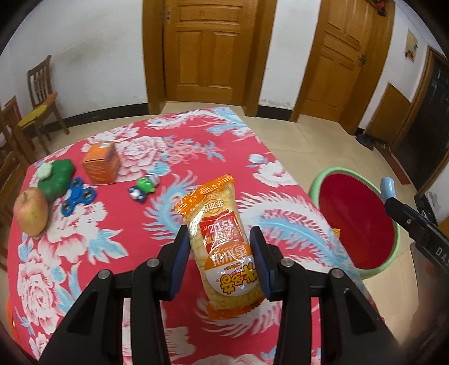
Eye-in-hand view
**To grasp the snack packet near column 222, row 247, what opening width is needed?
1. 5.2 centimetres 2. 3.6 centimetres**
2. 3.6 centimetres

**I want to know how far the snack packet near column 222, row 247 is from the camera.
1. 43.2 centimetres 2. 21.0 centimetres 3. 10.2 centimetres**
3. 10.2 centimetres

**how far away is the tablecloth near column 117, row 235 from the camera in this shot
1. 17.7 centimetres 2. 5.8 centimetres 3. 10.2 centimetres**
1. 17.7 centimetres

